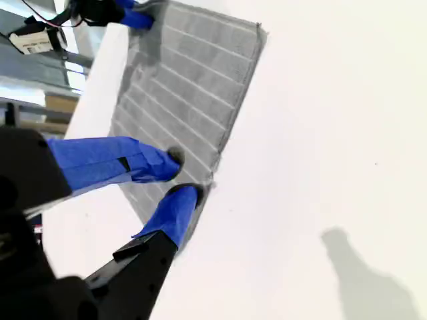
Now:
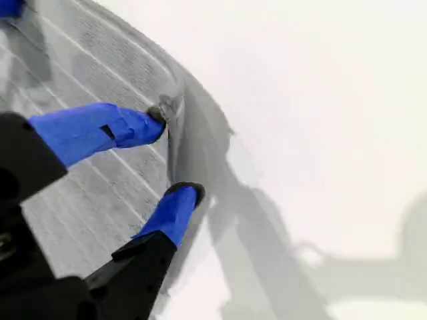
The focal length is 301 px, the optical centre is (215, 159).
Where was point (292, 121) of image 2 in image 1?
[317, 57]
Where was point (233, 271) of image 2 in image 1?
[275, 162]
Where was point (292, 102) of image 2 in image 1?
[318, 46]
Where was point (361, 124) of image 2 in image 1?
[354, 51]
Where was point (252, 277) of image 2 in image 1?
[286, 163]
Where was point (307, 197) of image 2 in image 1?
[323, 102]
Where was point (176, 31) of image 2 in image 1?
[256, 18]
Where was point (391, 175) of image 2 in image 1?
[369, 77]
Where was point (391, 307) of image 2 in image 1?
[368, 158]
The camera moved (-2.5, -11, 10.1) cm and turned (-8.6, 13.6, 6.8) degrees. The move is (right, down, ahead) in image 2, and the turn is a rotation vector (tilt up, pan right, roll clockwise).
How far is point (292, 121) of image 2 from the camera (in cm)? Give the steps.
In image 1: (317, 57)
Lens distortion: small
Corrected for the turn = (317, 57) rotated by (8.6, -13.6, -6.8) degrees = (231, 2)
Shift in y = 2 − 121 = -119 px
Pixels from centre = 2 − 159 = -157 px
Depth = (focal length × move down − pixels from centre × move ahead) / shift = (301 × (-11) − (-157) × 10.1) / (-119) = (-3311 − (-1585.7)) / (-119) = -1725.3 / (-119) = 14.5 cm
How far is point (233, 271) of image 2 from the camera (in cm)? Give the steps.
In image 1: (275, 162)
Lens distortion: small
Corrected for the turn = (275, 162) rotated by (8.6, -13.6, -6.8) degrees = (200, 114)
Shift in y = 114 − 271 = -157 px
Pixels from centre = 114 − 159 = -45 px
Depth = (focal length × move down − pixels from centre × move ahead) / shift = (301 × (-11) − (-45) × 10.1) / (-157) = (-3311 − (-454.5)) / (-157) = -2856.5 / (-157) = 18.2 cm
